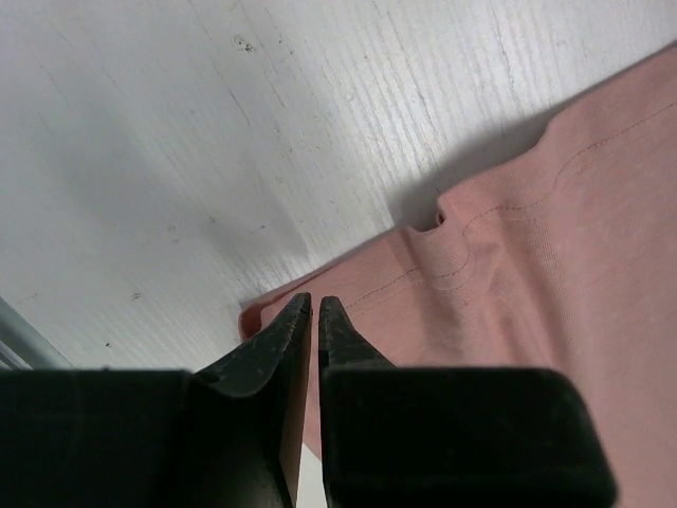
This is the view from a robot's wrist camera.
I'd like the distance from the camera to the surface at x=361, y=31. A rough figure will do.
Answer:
13 cm
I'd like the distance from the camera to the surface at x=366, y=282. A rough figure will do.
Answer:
17 cm
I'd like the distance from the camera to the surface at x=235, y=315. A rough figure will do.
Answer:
18 cm
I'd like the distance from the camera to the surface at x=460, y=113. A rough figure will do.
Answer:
15 cm
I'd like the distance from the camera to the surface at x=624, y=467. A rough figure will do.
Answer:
24 cm
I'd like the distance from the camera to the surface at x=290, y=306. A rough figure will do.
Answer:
13 cm
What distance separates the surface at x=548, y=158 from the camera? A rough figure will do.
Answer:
15 cm
